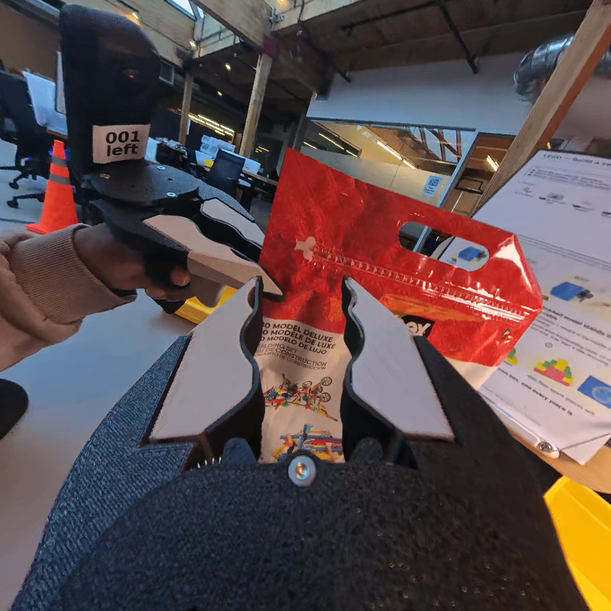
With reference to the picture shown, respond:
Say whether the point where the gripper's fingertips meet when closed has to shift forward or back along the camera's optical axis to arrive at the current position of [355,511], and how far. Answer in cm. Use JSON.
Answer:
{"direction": "back", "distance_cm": 10.7}

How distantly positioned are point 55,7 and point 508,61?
772.2 cm

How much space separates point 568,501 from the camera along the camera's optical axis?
363mm

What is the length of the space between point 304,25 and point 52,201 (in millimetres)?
4606

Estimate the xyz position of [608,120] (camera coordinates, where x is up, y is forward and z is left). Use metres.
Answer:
(1.805, 2.504, -2.964)

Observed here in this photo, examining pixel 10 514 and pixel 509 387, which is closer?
pixel 10 514

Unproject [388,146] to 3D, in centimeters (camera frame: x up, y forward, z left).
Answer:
(275.9, 445.9, -144.7)

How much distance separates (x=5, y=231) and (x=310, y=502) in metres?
0.34

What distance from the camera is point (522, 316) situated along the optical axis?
190mm

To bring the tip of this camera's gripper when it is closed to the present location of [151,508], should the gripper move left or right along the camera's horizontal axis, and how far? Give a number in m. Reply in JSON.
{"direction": "left", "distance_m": 0.028}

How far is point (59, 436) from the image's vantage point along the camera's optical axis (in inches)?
11.38

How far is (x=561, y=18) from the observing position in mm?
2705

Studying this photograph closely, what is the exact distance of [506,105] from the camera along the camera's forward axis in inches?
121.69

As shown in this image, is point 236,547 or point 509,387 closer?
point 236,547

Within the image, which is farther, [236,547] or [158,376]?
[158,376]

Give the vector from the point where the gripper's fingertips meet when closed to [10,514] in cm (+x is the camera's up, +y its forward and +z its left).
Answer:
(-19.8, 7.3, 25.9)

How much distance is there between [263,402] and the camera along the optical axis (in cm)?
8.7

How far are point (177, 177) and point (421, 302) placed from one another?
0.701ft

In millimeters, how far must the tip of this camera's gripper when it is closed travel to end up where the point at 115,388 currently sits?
366

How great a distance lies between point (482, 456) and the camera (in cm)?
5.8

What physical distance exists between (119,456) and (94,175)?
0.20 m

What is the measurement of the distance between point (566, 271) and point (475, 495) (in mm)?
451

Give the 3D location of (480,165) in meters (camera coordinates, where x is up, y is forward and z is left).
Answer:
(2.080, 3.796, -2.585)

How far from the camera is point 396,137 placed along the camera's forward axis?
4.35 m

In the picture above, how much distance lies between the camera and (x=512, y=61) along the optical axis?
119.72 inches

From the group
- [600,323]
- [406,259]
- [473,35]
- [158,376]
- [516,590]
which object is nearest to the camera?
[516,590]

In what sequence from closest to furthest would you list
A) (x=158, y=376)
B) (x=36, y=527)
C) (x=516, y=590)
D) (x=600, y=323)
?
(x=516, y=590)
(x=158, y=376)
(x=36, y=527)
(x=600, y=323)
